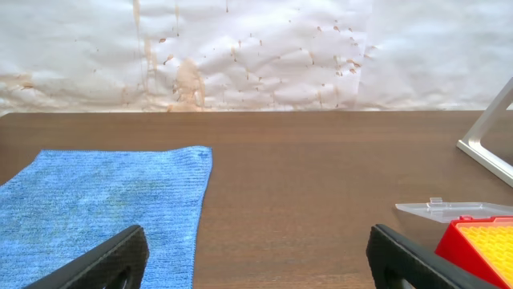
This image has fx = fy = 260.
Pushing it toward the image centre, which direction does the tip box at 482,241 go: right or left?
=> Left.
If every pixel's y were replaced by height minus y, which side would the cloth at 97,201 land on, right or left?
=> Left.
